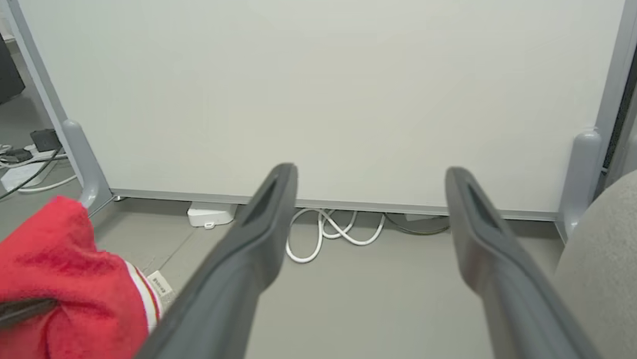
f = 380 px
Query: Give the depth of pixel (68, 235) relative to the camera.
Result: 25 cm.
Query: What's the camera's distance to pixel (605, 185)?
Result: 57 cm.
Query: What's the distance from my viewpoint to pixel (111, 293)?
Result: 26 cm.
Query: Compute the depth of pixel (212, 19) in camera coordinates.
Result: 60 cm.
Query: the depth at pixel (626, 283)?
Result: 24 cm.
